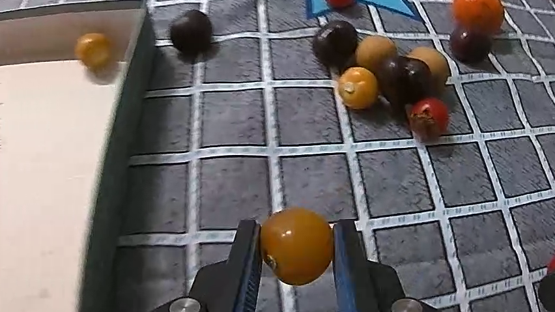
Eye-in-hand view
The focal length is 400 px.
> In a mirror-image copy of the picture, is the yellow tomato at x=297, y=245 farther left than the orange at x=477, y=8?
no
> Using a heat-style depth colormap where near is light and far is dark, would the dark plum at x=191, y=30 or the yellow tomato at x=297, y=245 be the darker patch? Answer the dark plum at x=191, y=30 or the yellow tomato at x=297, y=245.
the dark plum
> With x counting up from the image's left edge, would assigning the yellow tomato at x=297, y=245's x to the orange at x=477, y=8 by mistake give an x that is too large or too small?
too small
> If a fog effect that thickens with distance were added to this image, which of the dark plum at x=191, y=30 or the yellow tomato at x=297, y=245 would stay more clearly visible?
the yellow tomato
